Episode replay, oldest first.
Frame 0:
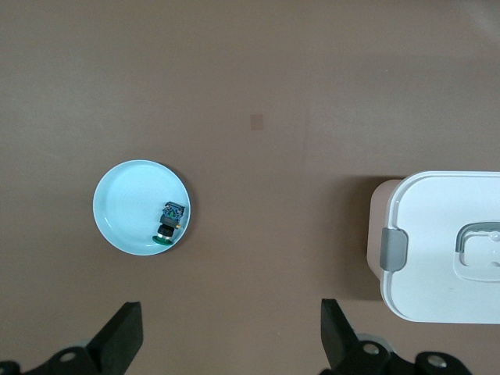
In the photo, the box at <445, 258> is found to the right of the gripper.
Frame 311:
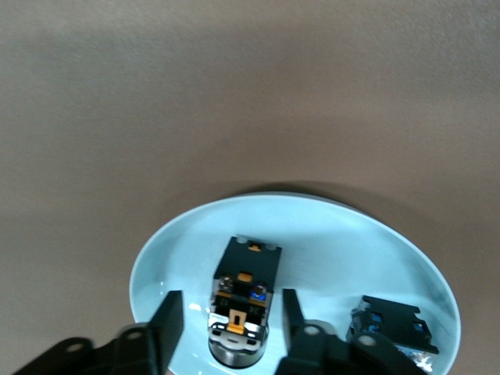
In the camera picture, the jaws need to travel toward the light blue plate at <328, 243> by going up.
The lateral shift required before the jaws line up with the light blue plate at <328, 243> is 4.9 centimeters right.
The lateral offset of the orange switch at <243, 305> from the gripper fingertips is 0.6 centimeters right.
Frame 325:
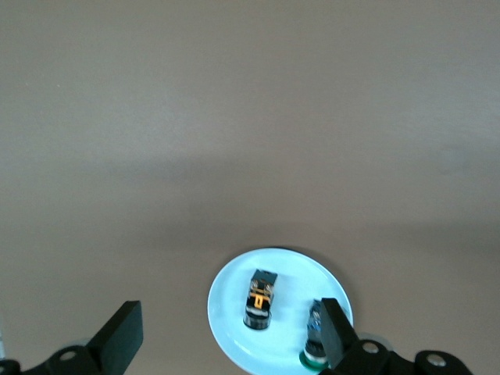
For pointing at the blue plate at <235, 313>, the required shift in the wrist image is down.
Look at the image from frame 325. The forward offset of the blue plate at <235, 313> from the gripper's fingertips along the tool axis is 23.1 centimeters.
